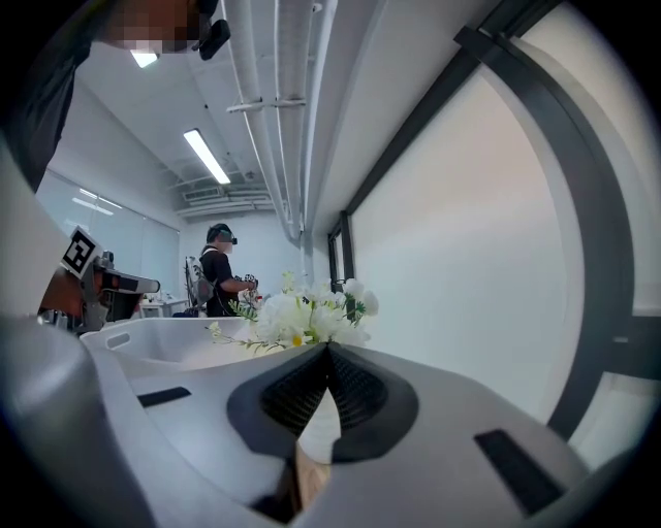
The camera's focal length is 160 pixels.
the spot at pixel (387, 304)/the spot at pixel (260, 212) farther from lens: spot at pixel (260, 212)
the spot at pixel (323, 204)/the spot at pixel (248, 242) farther from lens: spot at pixel (248, 242)
the spot at pixel (427, 134)/the spot at pixel (246, 260) farther from lens: spot at pixel (246, 260)
